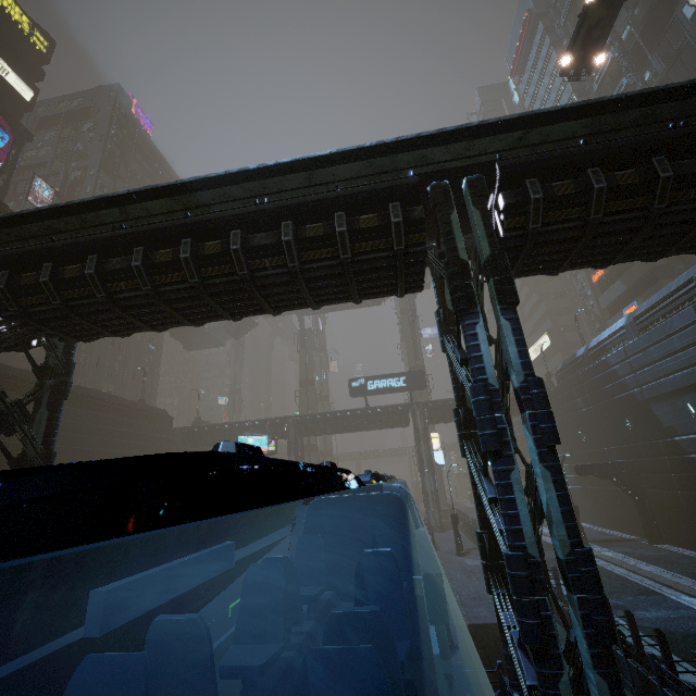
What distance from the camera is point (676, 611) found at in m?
12.0

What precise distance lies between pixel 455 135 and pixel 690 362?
18920mm

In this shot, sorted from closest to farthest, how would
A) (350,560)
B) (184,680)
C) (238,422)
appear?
(184,680), (350,560), (238,422)

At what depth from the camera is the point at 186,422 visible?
262 ft

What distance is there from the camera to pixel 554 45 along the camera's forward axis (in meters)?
43.7

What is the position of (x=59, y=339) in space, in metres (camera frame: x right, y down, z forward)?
(-9.57, -0.27, 11.54)

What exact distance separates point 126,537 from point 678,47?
48.0 metres

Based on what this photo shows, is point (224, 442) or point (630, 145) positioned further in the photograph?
point (630, 145)

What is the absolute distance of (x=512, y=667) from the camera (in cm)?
745

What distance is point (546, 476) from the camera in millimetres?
6297

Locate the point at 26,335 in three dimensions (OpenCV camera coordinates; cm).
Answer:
(-998, -39, 1080)

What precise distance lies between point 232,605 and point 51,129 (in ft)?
218

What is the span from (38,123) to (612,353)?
76156 millimetres

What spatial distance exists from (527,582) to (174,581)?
559 cm

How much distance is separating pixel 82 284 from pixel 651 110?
14.4 metres

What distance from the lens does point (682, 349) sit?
18.2 meters

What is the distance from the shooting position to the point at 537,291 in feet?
198

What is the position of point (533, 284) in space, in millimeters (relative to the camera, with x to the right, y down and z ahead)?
(32968, -11312, 61875)

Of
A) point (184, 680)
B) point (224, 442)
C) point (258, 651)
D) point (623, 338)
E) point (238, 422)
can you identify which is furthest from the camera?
point (238, 422)

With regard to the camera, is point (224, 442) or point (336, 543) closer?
point (224, 442)

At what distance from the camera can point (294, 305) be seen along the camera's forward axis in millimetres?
10609

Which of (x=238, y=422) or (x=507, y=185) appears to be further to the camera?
(x=238, y=422)

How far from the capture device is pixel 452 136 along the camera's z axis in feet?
25.7
